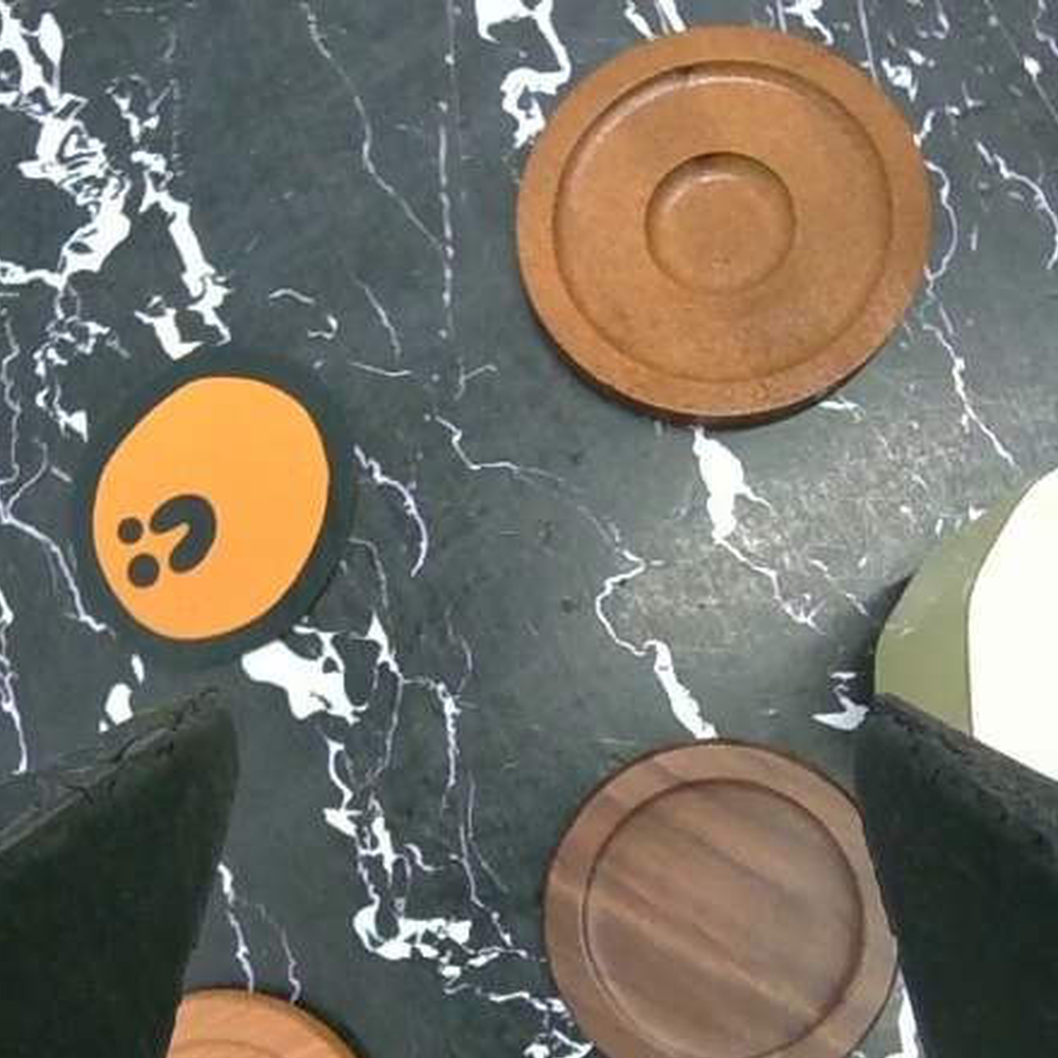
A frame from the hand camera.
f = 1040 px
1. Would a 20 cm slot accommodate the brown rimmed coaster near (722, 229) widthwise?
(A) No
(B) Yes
(B) Yes
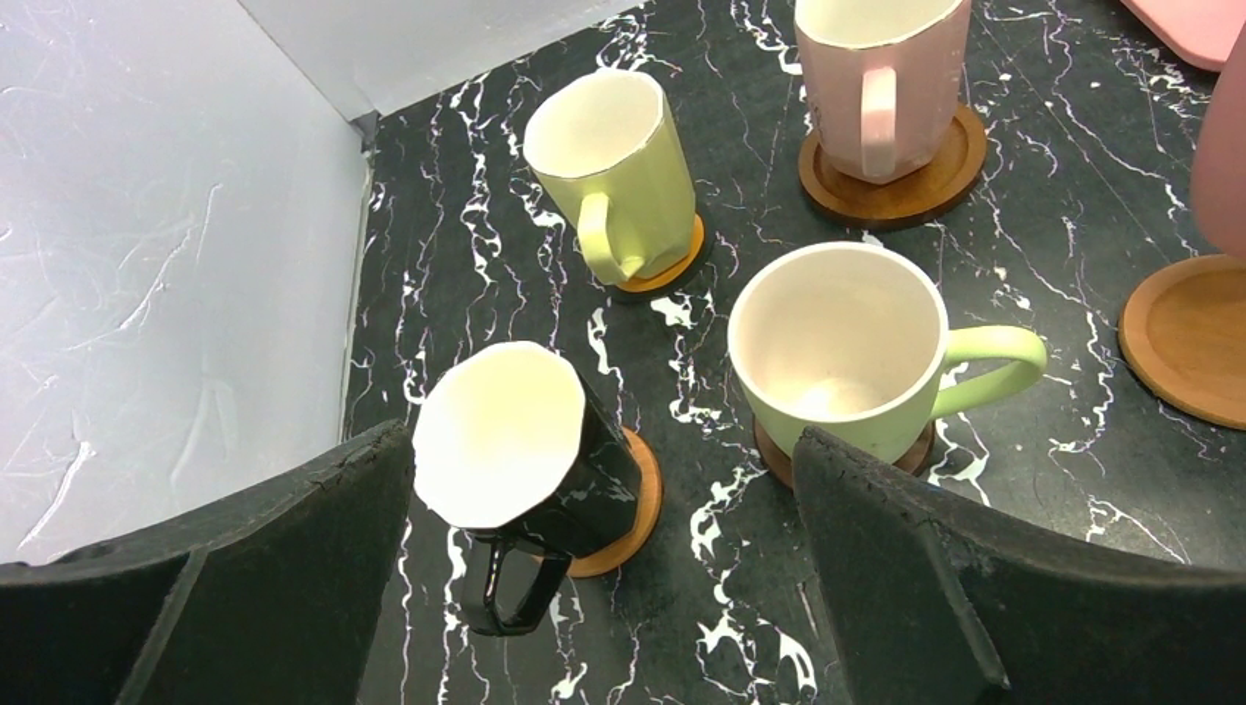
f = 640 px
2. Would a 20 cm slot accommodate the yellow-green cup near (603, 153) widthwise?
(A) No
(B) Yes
(B) Yes
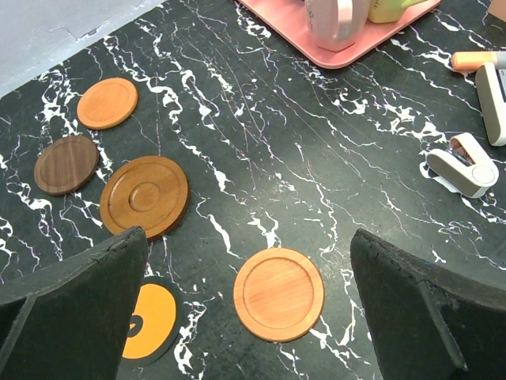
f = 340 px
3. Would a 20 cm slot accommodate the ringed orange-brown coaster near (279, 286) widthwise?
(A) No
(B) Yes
(B) Yes
